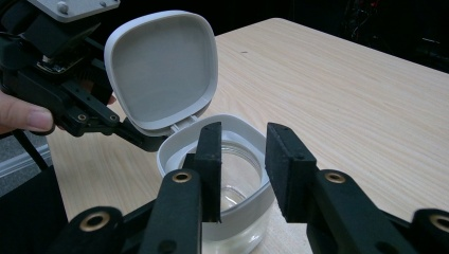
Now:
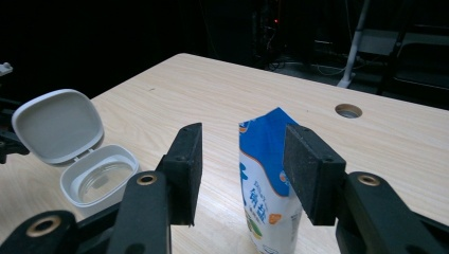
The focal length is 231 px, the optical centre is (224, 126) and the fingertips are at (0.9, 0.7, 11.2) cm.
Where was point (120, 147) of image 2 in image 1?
[240, 121]
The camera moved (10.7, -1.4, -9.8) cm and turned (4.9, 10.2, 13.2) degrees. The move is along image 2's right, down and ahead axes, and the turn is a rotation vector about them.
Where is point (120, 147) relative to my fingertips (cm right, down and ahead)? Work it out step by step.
Same point in image 1: (240, 121)
Lens distortion: small
Corrected for the turn = (240, 121) rotated by (-4.9, -10.2, -13.2) degrees = (200, 142)
Parallax in x = 200 - 120 = 80 px
Pixels from centre = 200 - 224 = -24 px
Depth = (focal length × move right - pixels from centre × move ahead) / parallax = (231 × 10.7 - (-24) × (-9.8)) / 80 = (2471.7 - 235.2) / 80 = 2236.5 / 80 = 28.0 cm
Right of the camera = (x - centre x) × depth / focal length = (120 - 224) × 28.0 / 231 = -12.6 cm
Down from the camera = (y - centre y) × depth / focal length = (147 - 126) × 28.0 / 231 = 2.5 cm
Offset = (right, down, depth) - fingertips = (-12.6, 2.5, 28.0) - (0.9, 0.7, 11.2) = (-13.5, 1.8, 16.8) cm
Between the fingers? no
